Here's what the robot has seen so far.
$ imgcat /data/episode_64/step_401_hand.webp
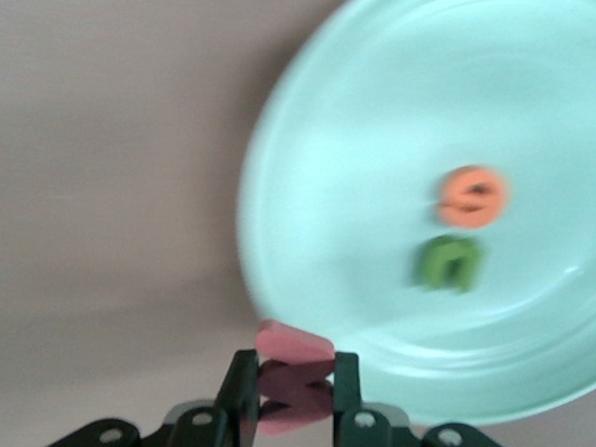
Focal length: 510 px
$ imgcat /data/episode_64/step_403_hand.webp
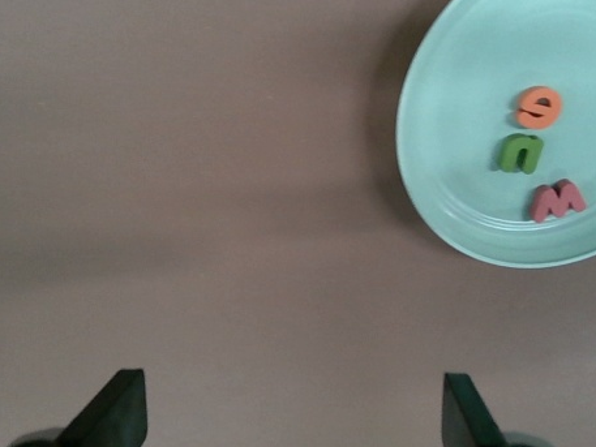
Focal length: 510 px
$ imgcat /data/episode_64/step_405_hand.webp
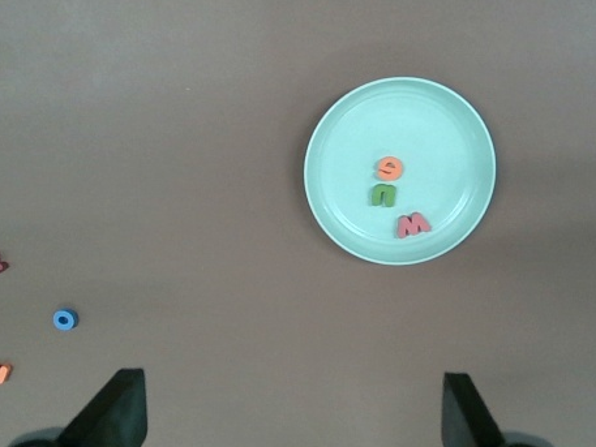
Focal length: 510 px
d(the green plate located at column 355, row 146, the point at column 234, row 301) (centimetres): 23
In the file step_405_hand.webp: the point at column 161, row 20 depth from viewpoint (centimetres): 52
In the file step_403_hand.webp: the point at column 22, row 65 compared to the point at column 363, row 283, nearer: point at column 22, row 65
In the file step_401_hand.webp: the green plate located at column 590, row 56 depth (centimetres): 18
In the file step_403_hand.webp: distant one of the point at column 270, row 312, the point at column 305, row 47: point at column 270, row 312
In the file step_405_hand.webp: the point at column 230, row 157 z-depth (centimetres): 55
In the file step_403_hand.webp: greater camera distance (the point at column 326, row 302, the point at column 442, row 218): point at column 326, row 302
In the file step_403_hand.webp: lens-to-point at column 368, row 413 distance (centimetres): 41
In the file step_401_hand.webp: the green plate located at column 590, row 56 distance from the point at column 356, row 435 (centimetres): 16
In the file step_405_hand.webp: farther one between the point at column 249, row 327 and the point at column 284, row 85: point at column 249, row 327
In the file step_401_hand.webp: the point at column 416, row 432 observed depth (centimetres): 25
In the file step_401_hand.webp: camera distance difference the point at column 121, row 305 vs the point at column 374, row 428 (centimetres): 10
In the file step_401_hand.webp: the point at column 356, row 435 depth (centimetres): 11
